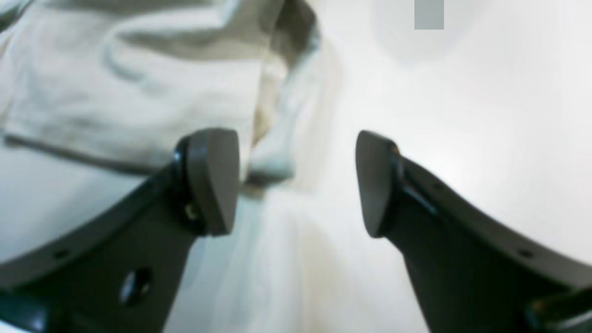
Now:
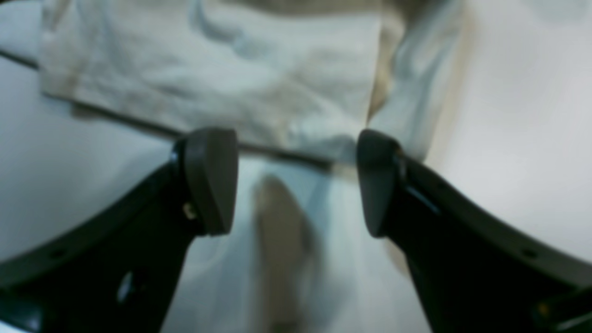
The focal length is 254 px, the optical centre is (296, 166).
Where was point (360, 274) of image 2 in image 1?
[254, 276]
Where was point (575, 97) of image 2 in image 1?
[413, 135]
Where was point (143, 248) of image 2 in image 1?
on the gripper
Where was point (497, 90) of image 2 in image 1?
[358, 130]
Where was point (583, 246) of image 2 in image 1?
hidden
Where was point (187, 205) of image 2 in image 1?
on the gripper
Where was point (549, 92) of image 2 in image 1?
[395, 131]
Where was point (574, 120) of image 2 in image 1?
[412, 152]
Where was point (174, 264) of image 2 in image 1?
on the gripper
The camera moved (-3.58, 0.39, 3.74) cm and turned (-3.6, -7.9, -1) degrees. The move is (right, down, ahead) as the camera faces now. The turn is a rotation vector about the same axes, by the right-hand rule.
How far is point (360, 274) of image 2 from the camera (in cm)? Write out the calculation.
Match in image 1: (254, 276)
Lens distortion: small
Corrected for the turn = (254, 276) rotated by (3.6, 7.9, 1) degrees = (288, 256)
Disparity in x = 288 - 360 = -72 px
Pixels from centre = 288 - 296 = -8 px
Depth = (focal length × move right - pixels from centre × move ahead) / disparity = (254 × (-3.58) - (-8) × 3.74) / (-72) = (-909.32 - (-29.92)) / (-72) = -879.4 / (-72) = 12.2 cm
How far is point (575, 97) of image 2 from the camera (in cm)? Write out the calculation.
Match in image 1: (413, 135)
Lens distortion: too large to triangulate
Depth ≈ 12.8 cm
